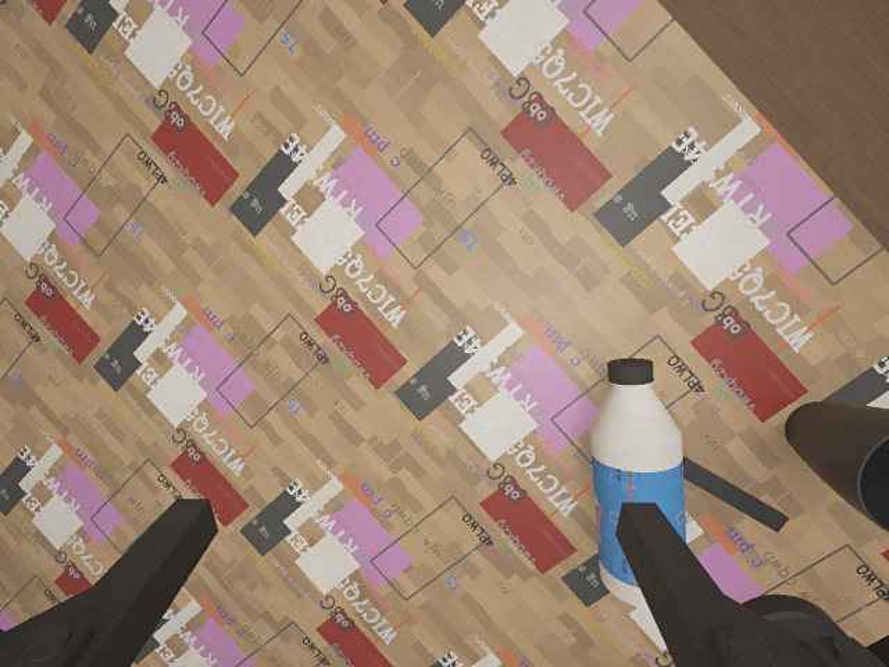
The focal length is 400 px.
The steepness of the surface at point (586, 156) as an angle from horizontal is 0°.
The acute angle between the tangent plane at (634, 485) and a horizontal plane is 19°.
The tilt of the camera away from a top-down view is 12°.
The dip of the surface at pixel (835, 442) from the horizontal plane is 83°.
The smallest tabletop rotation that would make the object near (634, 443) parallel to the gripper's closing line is 84°.
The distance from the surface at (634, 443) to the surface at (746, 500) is 12.8 cm.
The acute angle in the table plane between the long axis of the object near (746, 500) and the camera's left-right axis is 29°.
